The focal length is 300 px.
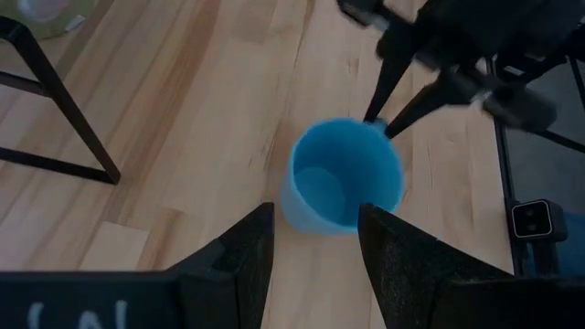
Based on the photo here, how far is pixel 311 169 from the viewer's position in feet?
1.02

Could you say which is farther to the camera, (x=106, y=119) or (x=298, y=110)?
(x=298, y=110)

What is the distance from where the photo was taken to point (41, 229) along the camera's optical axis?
25.2 centimetres

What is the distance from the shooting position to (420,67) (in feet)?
1.55

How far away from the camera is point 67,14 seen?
13.20 inches

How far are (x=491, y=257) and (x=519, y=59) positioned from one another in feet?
1.63

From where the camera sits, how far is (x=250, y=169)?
32.7 cm

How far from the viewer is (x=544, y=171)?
180.6 centimetres

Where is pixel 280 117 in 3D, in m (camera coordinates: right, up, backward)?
(-0.017, 0.061, -0.364)

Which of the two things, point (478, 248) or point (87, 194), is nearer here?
point (87, 194)

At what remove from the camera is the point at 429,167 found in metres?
0.40

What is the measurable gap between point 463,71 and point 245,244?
227 mm

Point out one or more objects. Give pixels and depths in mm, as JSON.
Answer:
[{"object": "blue mug", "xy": [345, 178], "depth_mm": 297}]

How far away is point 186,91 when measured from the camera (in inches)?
13.40

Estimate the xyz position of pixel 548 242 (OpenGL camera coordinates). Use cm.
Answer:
(30.7, -9.0, -35.3)

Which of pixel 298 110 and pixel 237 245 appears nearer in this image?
pixel 237 245

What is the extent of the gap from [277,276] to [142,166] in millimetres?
174

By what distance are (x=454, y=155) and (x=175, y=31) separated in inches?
16.23
